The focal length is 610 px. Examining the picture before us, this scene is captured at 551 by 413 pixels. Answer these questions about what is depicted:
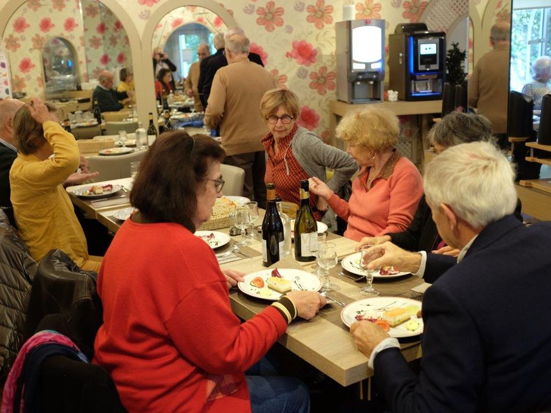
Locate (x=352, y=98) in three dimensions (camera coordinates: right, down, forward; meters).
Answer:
(0.81, -1.13, 6.43)

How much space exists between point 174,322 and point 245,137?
3623 mm

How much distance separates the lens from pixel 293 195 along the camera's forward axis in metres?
3.59

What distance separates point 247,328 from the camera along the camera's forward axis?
5.50 feet

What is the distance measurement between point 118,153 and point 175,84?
1687mm

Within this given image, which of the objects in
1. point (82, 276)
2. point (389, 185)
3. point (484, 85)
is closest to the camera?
point (82, 276)

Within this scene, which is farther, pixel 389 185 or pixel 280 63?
pixel 280 63

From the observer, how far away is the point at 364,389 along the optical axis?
2.46 m

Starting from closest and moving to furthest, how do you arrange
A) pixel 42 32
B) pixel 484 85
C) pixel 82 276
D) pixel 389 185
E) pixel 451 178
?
pixel 451 178 < pixel 82 276 < pixel 389 185 < pixel 484 85 < pixel 42 32

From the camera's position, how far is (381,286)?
209cm

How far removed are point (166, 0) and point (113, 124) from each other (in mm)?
1365

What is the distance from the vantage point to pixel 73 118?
6323mm

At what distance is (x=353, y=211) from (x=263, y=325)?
1.36 m

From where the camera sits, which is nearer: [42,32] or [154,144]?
[154,144]

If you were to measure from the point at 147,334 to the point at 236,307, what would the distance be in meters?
0.51

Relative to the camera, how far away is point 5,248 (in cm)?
251

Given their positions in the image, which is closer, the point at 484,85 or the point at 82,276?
the point at 82,276

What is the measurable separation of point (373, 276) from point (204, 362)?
778mm

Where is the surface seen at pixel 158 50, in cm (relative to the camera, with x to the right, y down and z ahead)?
(-121, -161, 627)

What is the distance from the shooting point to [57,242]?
9.88 ft

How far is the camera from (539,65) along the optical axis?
4.19 metres

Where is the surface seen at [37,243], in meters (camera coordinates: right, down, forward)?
(-1.18, 0.18, 3.01)

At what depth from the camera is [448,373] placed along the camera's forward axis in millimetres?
1314
